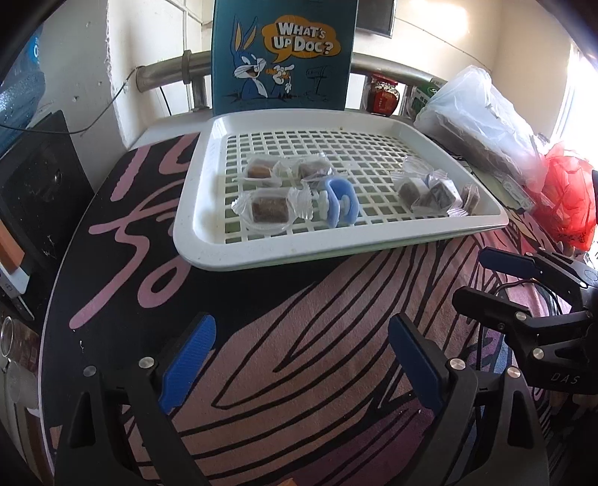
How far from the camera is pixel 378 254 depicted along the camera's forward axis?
16.9cm

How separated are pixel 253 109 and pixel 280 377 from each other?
41.7 cm

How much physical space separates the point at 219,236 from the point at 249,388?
3.99 inches

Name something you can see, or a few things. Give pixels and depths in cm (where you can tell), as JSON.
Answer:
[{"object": "patterned tablecloth", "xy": [299, 337], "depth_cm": 12.5}, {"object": "white tray", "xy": [209, 239]}]

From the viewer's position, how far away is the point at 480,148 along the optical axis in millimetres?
306

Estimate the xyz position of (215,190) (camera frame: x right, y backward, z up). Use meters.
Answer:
(-0.074, -0.184, 0.052)

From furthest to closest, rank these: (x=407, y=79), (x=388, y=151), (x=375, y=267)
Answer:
(x=407, y=79) → (x=388, y=151) → (x=375, y=267)

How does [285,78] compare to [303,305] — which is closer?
[303,305]

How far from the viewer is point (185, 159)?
24.1cm

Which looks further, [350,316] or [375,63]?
[375,63]

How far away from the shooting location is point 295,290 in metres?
0.145

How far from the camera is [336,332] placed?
0.420ft

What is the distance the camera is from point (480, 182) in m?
0.292

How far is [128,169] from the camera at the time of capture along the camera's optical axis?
8.92 inches

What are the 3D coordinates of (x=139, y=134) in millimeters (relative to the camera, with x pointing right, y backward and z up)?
(-332, -343, 239)

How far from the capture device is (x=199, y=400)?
9.4 cm

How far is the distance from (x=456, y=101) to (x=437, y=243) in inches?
15.56

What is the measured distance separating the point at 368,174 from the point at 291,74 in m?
0.276
